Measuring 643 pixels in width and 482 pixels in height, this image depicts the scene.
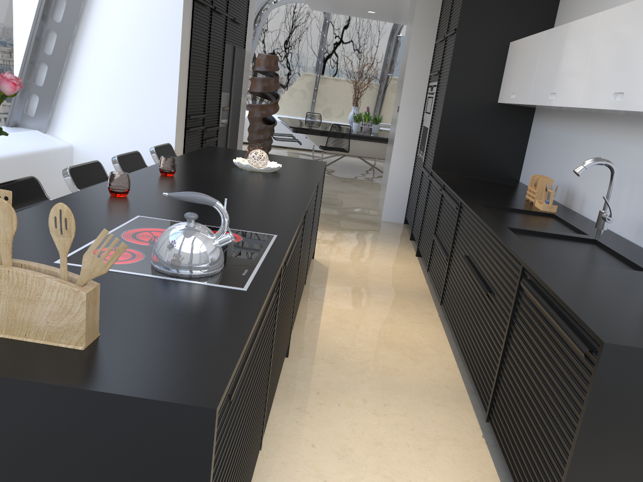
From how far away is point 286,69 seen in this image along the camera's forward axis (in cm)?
1269

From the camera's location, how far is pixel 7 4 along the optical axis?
4.41 meters

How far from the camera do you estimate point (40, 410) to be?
1.03 m

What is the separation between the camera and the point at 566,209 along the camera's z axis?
12.5 ft

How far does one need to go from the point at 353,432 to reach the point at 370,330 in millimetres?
1137

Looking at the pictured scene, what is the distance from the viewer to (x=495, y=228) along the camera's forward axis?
289 cm

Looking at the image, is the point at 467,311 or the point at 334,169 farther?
the point at 334,169

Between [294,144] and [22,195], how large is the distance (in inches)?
417

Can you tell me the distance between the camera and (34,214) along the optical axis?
2053mm

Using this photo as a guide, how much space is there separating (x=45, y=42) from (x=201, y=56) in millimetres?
1394

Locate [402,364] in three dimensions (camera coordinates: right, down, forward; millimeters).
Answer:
(459, 701, 3146)

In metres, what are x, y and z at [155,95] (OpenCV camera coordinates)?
(-1.51, -1.33, 5.08)

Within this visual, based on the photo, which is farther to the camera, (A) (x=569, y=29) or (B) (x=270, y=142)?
(B) (x=270, y=142)

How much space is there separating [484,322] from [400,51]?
1112 cm

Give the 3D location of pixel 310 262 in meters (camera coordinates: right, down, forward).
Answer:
(-0.09, 0.17, 4.39)

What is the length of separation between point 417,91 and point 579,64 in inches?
127

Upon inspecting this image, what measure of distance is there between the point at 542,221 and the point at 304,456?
2056mm

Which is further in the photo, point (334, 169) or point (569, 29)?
point (334, 169)

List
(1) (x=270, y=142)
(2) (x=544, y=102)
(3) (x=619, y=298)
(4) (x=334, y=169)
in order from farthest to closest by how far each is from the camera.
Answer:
(4) (x=334, y=169)
(1) (x=270, y=142)
(2) (x=544, y=102)
(3) (x=619, y=298)

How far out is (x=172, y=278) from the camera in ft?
5.25

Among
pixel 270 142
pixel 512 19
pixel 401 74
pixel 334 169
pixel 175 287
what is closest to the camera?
pixel 175 287

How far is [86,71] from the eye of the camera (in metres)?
5.08

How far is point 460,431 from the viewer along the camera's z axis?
2.58m
